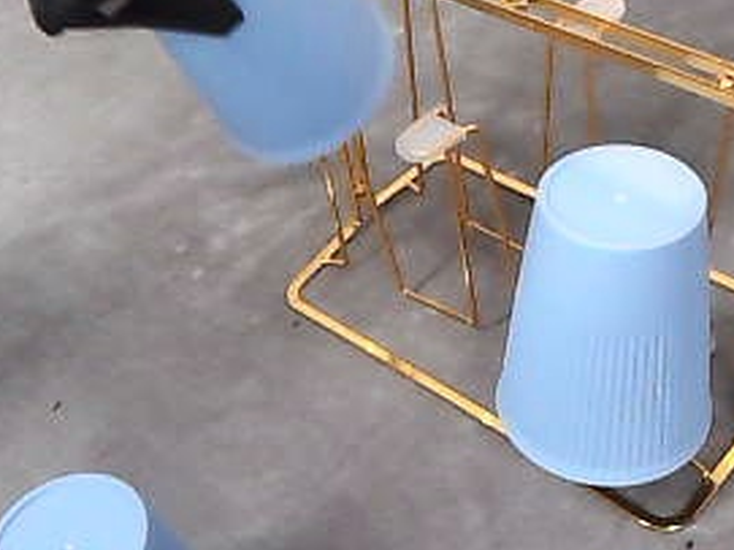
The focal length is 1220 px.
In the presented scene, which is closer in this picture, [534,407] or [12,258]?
[534,407]

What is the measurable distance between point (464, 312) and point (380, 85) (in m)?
0.138

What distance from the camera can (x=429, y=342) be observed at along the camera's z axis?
57.5 cm

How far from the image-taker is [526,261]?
43.0 cm

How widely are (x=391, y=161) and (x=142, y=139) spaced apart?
15.7 cm

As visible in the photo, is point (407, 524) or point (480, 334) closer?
point (407, 524)

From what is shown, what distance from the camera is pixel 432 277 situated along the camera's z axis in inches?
23.79

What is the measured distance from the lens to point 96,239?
668 mm

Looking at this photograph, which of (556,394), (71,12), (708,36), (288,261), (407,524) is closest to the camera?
(71,12)

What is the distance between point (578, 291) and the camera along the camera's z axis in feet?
1.327

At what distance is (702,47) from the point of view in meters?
0.684

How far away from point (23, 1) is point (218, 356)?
1.254 ft

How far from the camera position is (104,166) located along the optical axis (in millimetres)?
709

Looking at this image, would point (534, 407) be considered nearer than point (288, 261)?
Yes

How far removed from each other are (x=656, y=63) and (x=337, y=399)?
226mm

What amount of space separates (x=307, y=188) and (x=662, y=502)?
0.268 metres

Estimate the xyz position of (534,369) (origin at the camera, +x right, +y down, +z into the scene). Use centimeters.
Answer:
(6.0, 3.4, 43.4)

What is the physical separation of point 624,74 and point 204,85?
30.0 centimetres

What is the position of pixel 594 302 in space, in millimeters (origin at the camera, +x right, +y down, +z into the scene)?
(75, 9, 402)

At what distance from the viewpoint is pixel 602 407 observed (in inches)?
16.48

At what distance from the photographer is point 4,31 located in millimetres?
829

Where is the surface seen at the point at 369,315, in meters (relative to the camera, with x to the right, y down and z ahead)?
(0.001, 0.020, 0.595)

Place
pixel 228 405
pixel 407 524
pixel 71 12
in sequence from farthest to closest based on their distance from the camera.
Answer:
pixel 228 405 > pixel 407 524 > pixel 71 12
